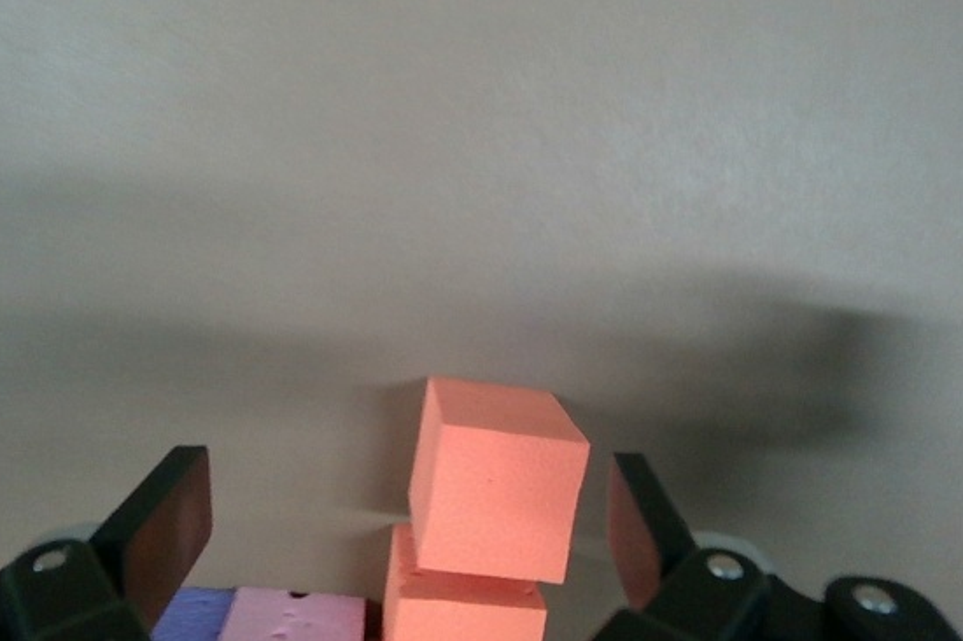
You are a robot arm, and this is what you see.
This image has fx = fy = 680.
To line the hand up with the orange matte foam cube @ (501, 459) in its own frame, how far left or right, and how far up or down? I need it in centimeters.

Right by 2.8 cm; down by 3.3 cm.

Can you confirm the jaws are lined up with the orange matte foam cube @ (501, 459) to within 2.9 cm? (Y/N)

N.

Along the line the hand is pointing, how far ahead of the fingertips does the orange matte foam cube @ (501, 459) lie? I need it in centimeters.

9.0 cm.

